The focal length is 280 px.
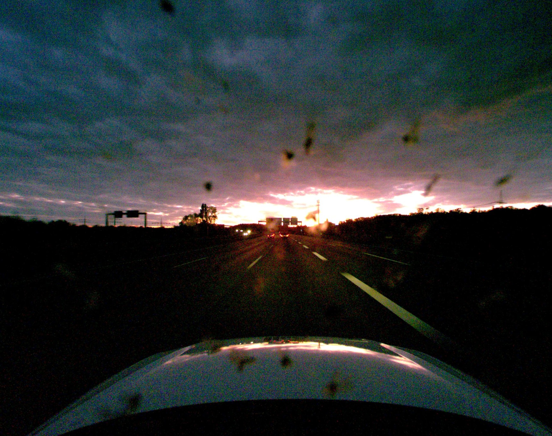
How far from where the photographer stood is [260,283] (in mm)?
8252

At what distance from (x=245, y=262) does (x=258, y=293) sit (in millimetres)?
7489

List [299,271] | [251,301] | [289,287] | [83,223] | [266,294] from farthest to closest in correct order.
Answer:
[83,223] → [299,271] → [289,287] → [266,294] → [251,301]

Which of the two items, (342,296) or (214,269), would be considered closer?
(342,296)

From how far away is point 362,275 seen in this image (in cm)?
920

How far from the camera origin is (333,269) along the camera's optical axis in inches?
426

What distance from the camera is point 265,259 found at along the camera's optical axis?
52.2 feet

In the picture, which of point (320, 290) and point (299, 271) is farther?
point (299, 271)

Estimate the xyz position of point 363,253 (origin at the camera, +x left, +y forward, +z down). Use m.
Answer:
(-5.83, 18.01, 2.36)

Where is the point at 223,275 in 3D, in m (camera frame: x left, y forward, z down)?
(1.87, 10.01, 2.09)

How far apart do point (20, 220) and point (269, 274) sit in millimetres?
70079

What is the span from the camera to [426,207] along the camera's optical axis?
2724 inches

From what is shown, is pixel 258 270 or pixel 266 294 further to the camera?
pixel 258 270

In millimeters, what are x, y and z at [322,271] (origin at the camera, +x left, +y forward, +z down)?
(-1790, 10313, 2020)

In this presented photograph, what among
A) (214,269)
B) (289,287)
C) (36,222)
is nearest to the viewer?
(289,287)

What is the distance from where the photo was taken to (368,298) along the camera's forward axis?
6026 mm

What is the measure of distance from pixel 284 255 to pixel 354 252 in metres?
5.04

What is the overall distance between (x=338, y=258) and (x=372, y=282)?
715 cm

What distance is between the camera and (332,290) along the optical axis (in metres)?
6.92

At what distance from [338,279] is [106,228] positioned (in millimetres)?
78842

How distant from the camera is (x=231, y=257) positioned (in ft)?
58.8

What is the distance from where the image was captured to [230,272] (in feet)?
35.3

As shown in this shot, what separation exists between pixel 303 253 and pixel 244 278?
35.8ft
